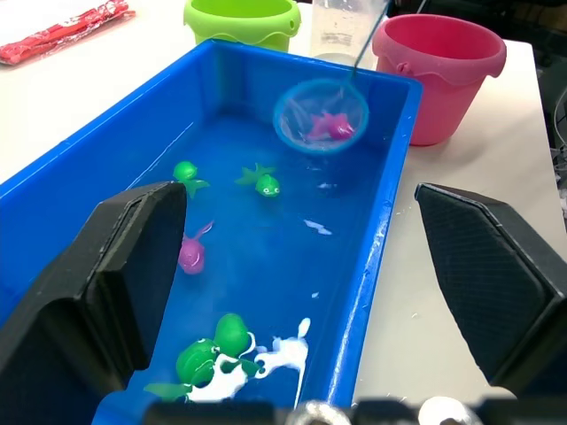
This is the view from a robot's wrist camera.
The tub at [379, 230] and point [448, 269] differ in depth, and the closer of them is point [448, 269].
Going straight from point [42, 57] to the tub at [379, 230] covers 50.9cm.
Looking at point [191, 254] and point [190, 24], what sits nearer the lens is point [191, 254].
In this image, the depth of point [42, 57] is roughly 45.3cm.
